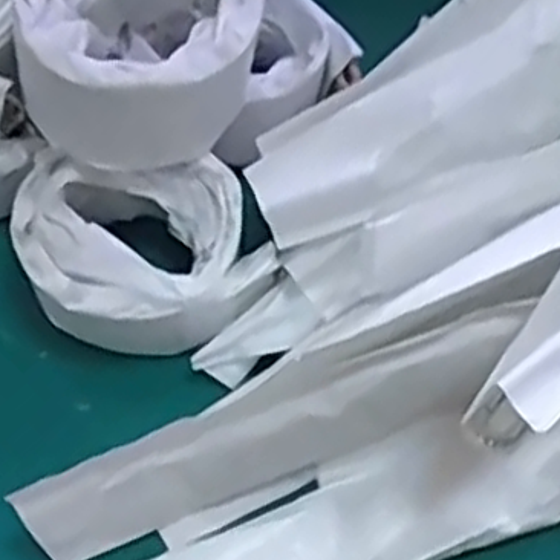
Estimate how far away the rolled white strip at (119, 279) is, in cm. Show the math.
Endpoints: (13, 249), (275, 250)
Actual size ≈ 11.1 cm
Size in the image = sqrt((275 - 13)^2 + (250 - 249)^2) = 262 px
Focal length ≈ 1030 px
Distance = focal length * actual size / size in the image = 1030 * 11.1 / 262 = 43.6 cm
